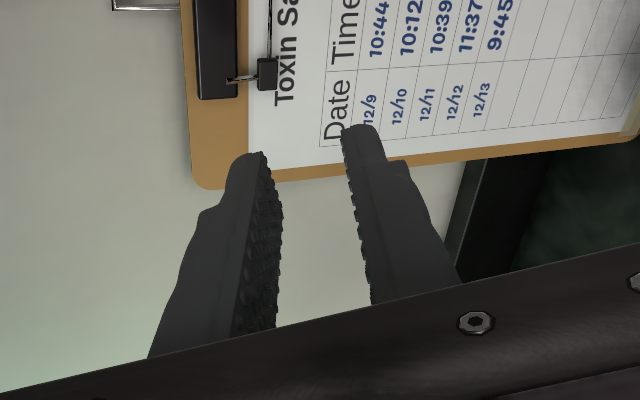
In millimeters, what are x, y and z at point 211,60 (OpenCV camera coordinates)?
(-51, -66, 262)

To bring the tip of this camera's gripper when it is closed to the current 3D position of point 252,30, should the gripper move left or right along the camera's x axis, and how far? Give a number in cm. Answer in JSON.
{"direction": "left", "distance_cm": 2.9}

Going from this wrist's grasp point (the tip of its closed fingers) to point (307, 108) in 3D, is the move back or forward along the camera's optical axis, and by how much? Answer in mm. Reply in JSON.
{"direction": "forward", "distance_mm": 115}

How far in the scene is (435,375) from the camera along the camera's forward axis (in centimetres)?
6.2

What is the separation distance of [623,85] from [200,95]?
0.899 feet

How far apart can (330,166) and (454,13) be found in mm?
108

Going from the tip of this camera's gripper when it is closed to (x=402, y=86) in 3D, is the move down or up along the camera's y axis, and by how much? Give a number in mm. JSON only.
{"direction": "up", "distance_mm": 54}

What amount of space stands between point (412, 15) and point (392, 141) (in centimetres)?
7.6

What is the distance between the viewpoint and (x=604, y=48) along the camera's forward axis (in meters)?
0.340

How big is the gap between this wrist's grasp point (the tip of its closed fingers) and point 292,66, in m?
0.114

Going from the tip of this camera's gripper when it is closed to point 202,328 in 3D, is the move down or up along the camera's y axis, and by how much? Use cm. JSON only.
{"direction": "down", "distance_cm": 3.2}

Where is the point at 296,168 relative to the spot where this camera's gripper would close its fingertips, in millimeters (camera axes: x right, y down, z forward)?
(-11, -9, 137)

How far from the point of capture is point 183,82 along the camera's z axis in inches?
11.09

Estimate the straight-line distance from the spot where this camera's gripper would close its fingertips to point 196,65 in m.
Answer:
0.110

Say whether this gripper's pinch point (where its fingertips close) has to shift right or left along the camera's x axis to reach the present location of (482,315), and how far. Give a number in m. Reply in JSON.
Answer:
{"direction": "right", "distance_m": 0.023}

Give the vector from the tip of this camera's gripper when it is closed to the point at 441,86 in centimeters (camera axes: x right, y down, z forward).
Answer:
(7.3, -5.6, 13.4)

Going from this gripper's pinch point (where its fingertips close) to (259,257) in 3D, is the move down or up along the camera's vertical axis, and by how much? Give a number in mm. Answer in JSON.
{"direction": "down", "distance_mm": 23}

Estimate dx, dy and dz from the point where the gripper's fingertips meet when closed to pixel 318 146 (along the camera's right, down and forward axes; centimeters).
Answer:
(0.2, -2.1, 13.2)

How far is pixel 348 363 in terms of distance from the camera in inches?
2.65

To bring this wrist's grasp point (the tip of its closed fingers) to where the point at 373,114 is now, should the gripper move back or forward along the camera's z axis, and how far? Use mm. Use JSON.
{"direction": "forward", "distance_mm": 131}
